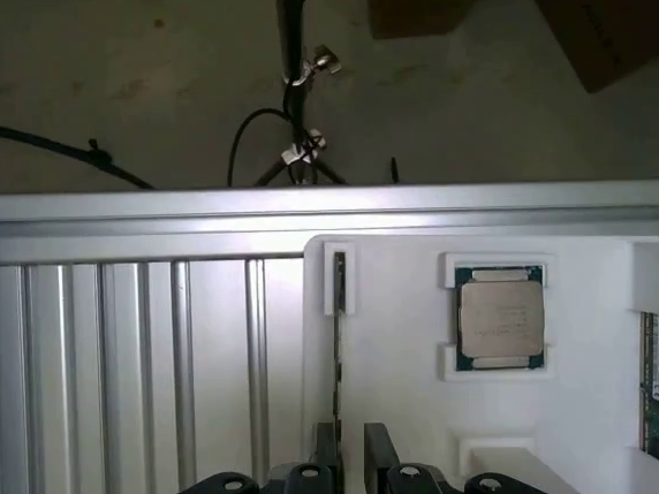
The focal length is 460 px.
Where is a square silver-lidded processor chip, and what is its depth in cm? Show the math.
Location: (500, 313)
Edge pixels: (459, 321), (542, 318)
Size in pixels = √((542 − 459)² + (321 − 318)²) = 83 px
Physical size ≈ 4.2 cm
Distance from the camera = focal length × physical size ÷ size in pixels = 460 × 4.2 ÷ 83 = 23.3 cm
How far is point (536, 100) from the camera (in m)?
1.12
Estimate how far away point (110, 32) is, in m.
1.10
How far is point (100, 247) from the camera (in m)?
0.24
